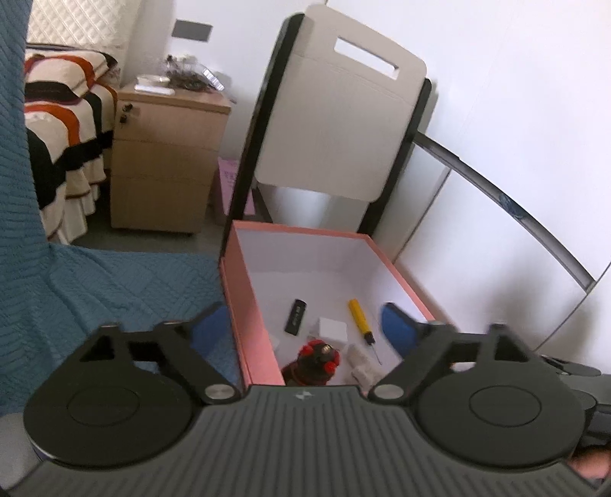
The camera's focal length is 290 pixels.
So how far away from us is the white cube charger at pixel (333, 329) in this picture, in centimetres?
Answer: 47 cm
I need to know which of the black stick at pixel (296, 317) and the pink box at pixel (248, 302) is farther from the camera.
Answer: the black stick
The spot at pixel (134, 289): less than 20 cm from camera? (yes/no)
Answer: no
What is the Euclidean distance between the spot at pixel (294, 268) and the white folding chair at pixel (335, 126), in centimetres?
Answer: 30 cm
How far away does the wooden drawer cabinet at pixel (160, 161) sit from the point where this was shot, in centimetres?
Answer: 91 cm
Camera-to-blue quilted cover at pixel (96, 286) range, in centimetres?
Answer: 39 cm
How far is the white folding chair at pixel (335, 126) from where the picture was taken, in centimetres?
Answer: 49 cm
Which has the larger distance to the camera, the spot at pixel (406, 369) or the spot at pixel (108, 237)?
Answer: the spot at pixel (108, 237)
